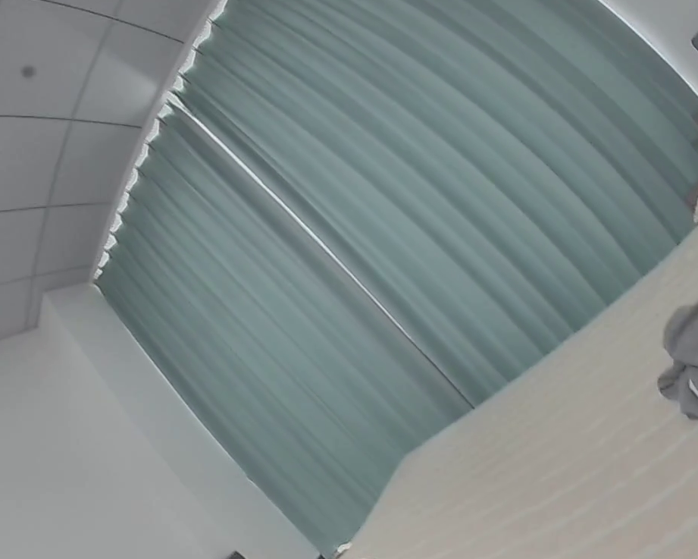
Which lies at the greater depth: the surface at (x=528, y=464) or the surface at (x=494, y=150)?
the surface at (x=494, y=150)

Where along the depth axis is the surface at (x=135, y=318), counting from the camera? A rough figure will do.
2.8 meters

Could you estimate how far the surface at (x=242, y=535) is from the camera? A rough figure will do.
2.1 meters

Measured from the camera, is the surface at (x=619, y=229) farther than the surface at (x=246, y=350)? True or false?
false

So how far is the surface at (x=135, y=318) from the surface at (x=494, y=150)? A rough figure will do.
2.6 meters

